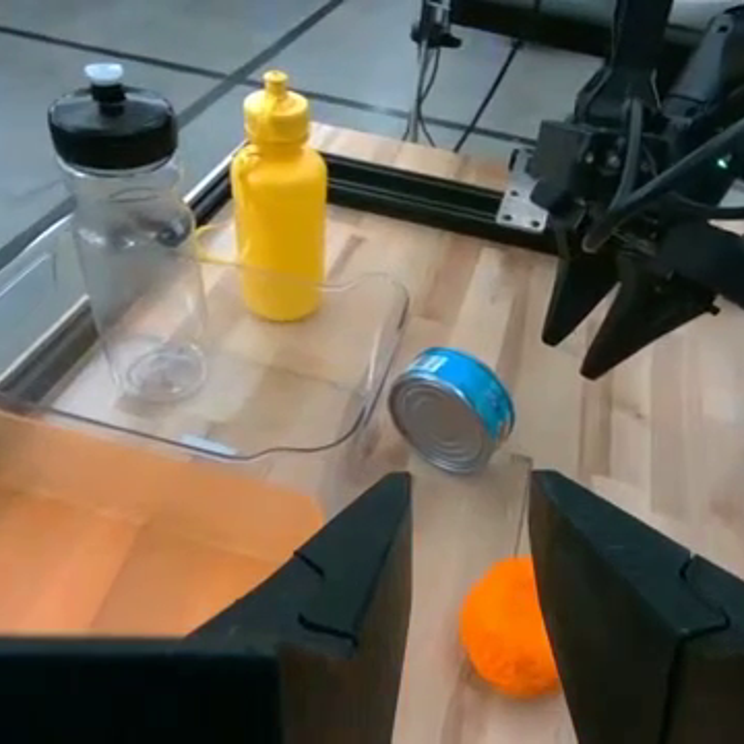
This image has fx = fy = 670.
### Cropping away the half of the image with the black lid, which half would be kept, right or left?
right

### Sweeping sideways from the photo's centre, which direction gets you to the edge without ever passing the black lid, left or right?
right

